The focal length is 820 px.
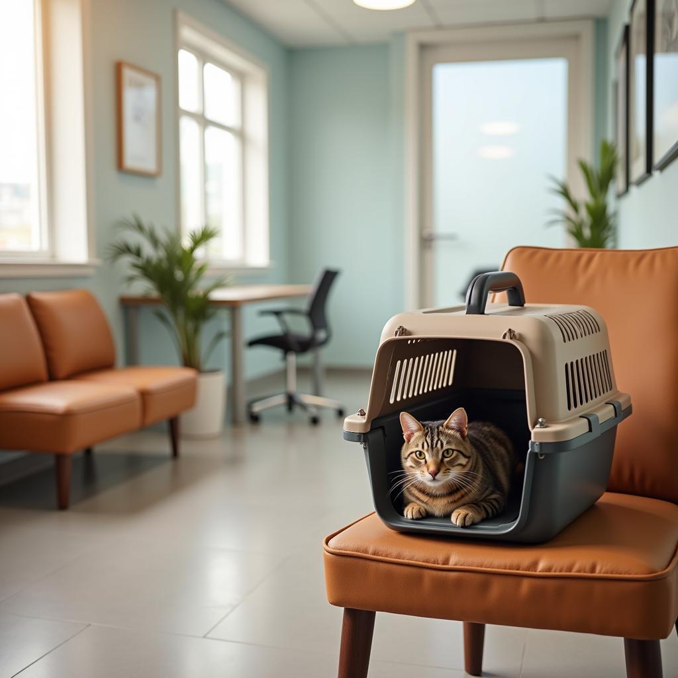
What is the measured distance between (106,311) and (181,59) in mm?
2124

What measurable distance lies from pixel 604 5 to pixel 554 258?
4936 mm

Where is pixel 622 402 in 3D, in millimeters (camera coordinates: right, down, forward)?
(534, 119, 1551)

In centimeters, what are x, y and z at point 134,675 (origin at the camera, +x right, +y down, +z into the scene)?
(-47, 78, 190)

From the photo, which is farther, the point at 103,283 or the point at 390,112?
the point at 390,112

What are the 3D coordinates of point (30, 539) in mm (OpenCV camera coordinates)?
(-1075, 697, 2867)

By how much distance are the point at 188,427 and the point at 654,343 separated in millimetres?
3295

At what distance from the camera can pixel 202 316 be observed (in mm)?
4547

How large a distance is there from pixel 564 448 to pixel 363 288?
600cm

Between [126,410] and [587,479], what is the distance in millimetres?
2487

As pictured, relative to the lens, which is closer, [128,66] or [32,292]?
[32,292]

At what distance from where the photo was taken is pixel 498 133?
6719mm

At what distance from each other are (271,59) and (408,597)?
6.32 meters

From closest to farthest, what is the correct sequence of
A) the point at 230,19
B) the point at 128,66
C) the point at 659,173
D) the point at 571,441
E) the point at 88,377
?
the point at 571,441
the point at 659,173
the point at 88,377
the point at 128,66
the point at 230,19

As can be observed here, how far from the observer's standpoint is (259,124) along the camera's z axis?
22.6 ft

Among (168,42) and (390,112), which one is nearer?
(168,42)

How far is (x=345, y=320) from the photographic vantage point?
7316 millimetres

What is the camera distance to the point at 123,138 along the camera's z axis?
15.4 feet

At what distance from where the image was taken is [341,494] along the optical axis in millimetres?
3449

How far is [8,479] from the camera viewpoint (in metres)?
3.70

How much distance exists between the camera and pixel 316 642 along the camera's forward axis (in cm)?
206

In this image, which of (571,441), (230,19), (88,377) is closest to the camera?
(571,441)

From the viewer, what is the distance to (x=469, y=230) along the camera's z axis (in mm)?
6859
